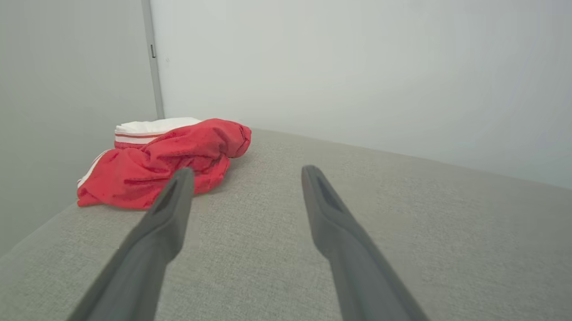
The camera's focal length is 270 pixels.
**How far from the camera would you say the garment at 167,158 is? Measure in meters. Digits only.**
0.304

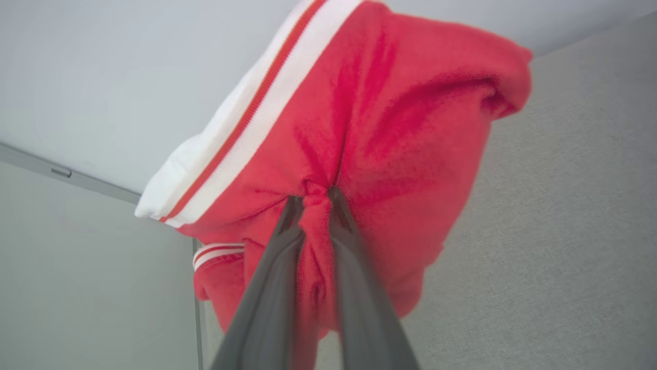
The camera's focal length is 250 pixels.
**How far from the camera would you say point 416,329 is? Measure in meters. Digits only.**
0.292

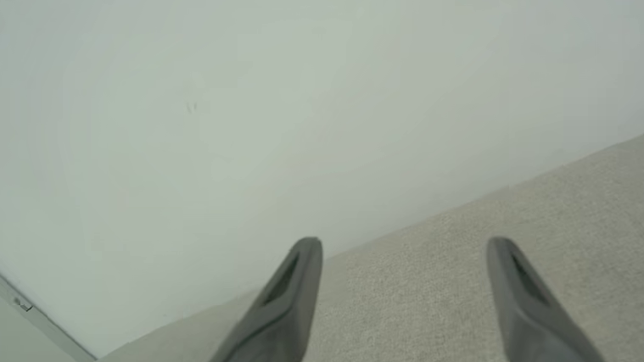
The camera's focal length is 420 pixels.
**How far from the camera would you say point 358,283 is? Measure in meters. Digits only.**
0.416

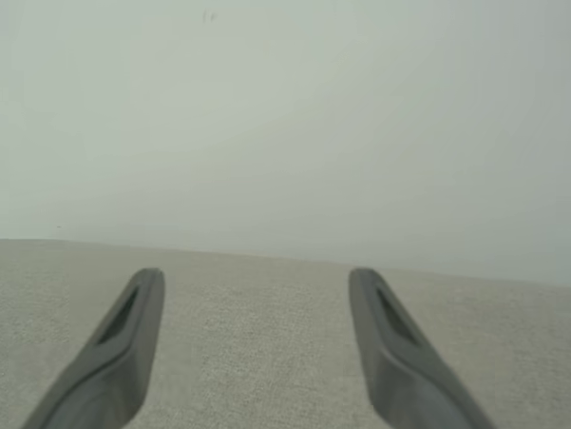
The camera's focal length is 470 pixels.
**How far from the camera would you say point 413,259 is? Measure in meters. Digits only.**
0.624

